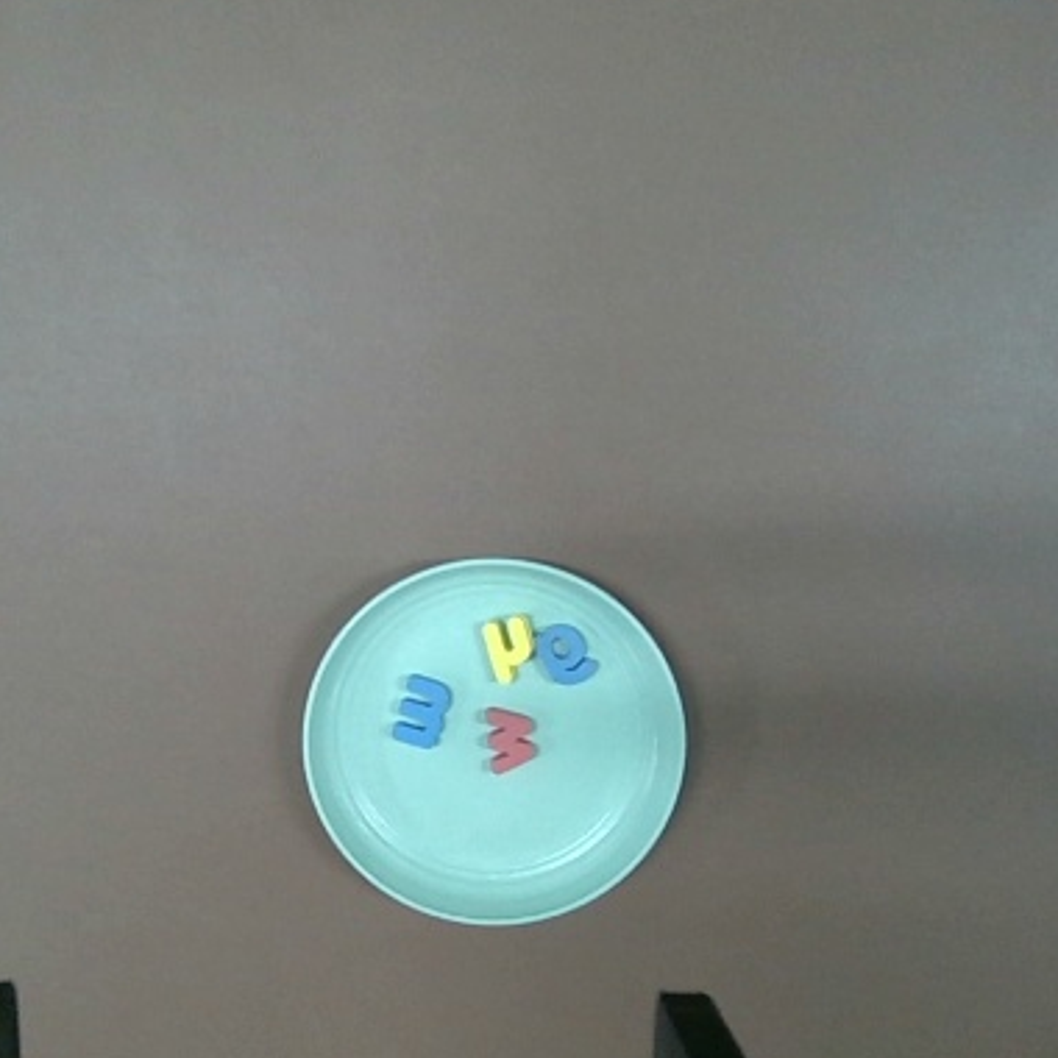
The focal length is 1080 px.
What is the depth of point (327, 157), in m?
0.535
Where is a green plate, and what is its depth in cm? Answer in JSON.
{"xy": [469, 842], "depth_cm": 59.3}
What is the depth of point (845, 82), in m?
0.515
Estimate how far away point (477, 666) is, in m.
0.576
